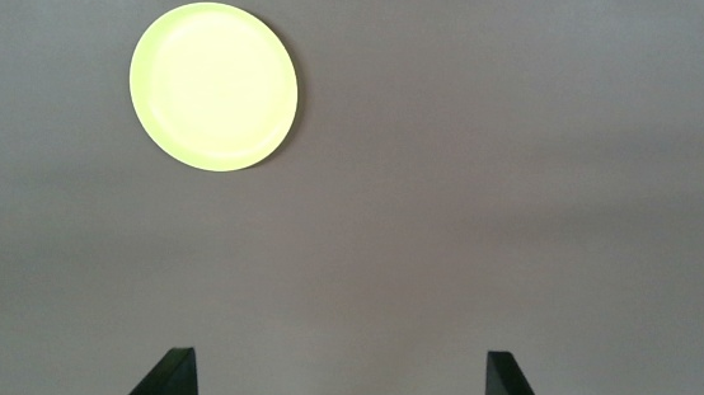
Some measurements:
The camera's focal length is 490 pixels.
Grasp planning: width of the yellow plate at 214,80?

It measures about 18.5 centimeters.

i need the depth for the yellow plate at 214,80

Approximately 55.6 centimeters.

